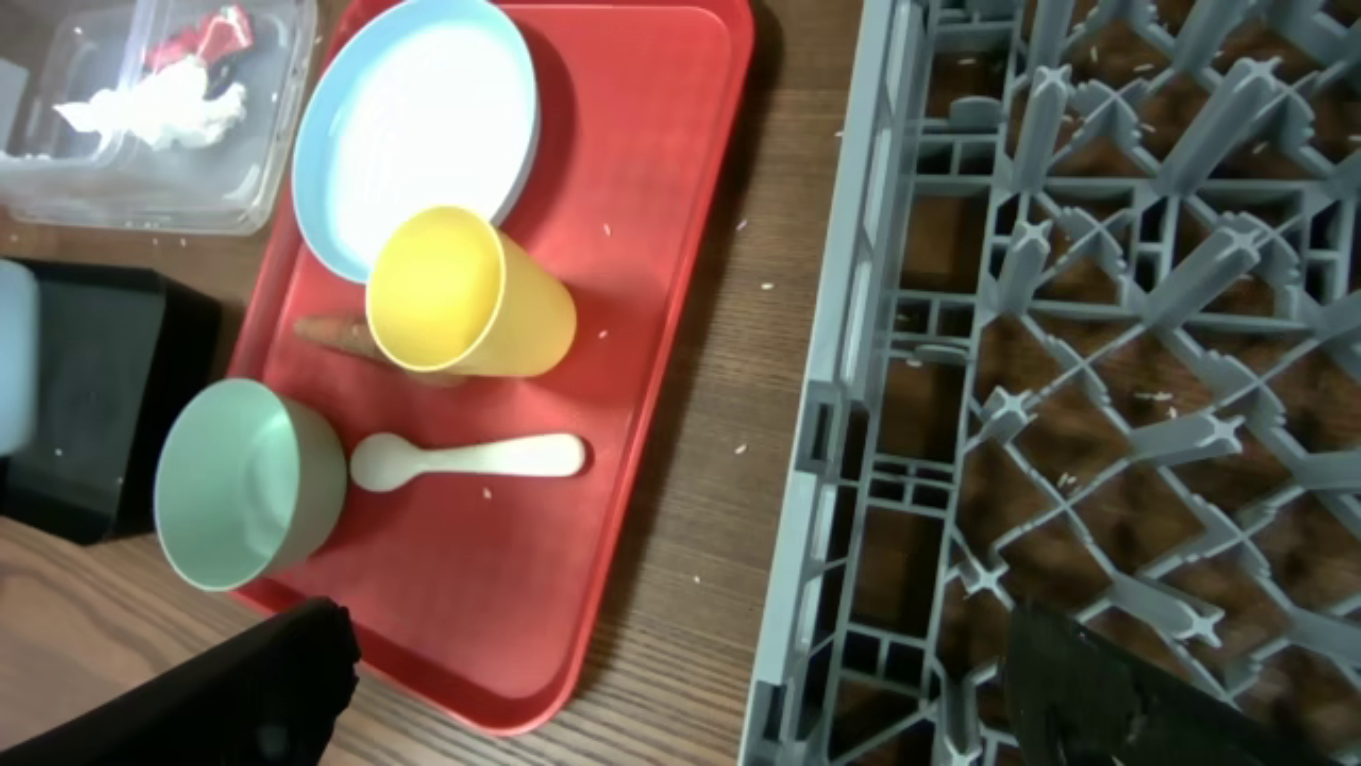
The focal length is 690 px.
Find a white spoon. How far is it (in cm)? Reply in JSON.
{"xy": [390, 460], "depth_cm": 39.0}
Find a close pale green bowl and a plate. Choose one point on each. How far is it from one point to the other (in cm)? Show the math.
Close pale green bowl: pixel (251, 456), depth: about 43.2 cm
Plate: pixel (417, 135), depth: about 42.9 cm
Difference in the image plane: about 22.8 cm
Depth difference = 43.2 - 42.9 = 0.3 cm
Straight-line distance = sqrt(difference in the image plane^2 + depth difference^2) = sqrt(22.8^2 + 0.3^2) = 22.8 cm
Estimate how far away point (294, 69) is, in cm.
48.1
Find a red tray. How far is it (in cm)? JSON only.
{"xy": [464, 573], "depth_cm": 37.3}
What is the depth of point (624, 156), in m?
0.375
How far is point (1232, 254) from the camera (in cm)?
19.0
